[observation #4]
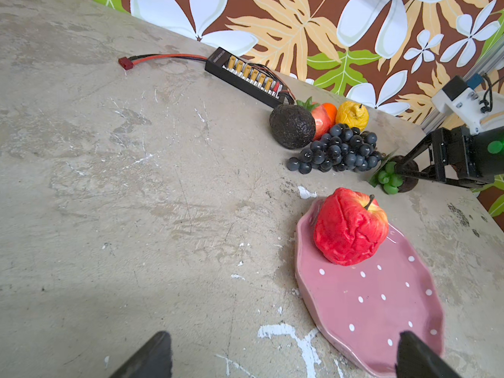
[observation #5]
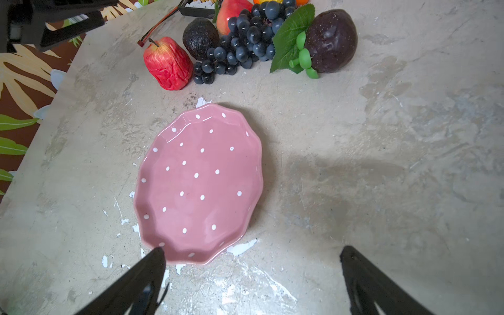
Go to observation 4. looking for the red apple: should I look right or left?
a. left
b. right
b
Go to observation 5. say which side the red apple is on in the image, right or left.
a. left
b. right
a
